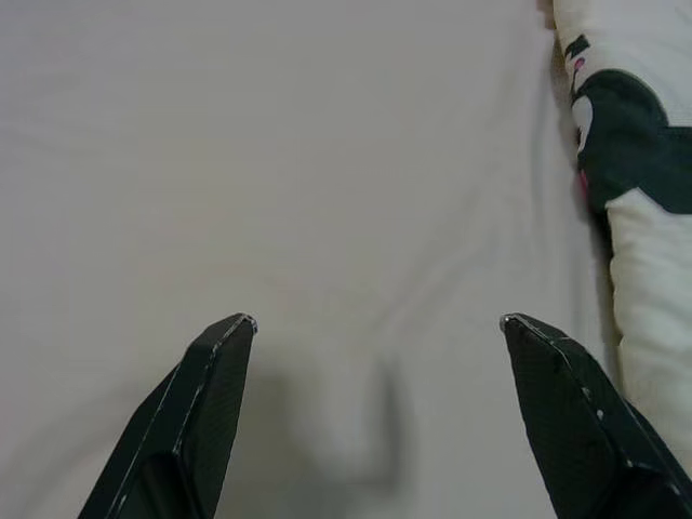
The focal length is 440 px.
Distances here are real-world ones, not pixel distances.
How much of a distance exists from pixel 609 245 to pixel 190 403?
253 millimetres

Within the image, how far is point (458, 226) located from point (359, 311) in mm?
79

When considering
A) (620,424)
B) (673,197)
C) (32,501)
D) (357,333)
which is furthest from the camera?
(673,197)

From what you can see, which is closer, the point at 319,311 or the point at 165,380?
the point at 165,380

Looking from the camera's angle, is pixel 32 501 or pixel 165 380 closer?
pixel 165 380

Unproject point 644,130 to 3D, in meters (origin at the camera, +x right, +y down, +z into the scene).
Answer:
(0.189, -0.081, 0.279)

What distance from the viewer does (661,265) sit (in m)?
0.235

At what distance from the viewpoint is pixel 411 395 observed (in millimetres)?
187

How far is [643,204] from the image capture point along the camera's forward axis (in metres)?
0.255

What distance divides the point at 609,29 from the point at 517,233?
231mm

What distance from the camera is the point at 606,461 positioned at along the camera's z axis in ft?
0.225

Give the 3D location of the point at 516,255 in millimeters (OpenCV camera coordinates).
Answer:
(90, -1, 236)

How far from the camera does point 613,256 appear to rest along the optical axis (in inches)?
9.68

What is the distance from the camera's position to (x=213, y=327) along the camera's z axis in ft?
0.330

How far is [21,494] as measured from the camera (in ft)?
0.475

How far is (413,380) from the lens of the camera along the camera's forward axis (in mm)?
190

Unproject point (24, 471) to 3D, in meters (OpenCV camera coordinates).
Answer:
(-0.110, 0.073, 0.149)

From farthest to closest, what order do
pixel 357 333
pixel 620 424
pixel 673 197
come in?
pixel 673 197
pixel 357 333
pixel 620 424

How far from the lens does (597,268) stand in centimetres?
24.3

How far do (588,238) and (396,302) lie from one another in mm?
126

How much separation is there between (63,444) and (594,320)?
0.241 metres

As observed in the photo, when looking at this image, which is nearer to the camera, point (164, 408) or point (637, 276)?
point (164, 408)

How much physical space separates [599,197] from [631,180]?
2.0 centimetres
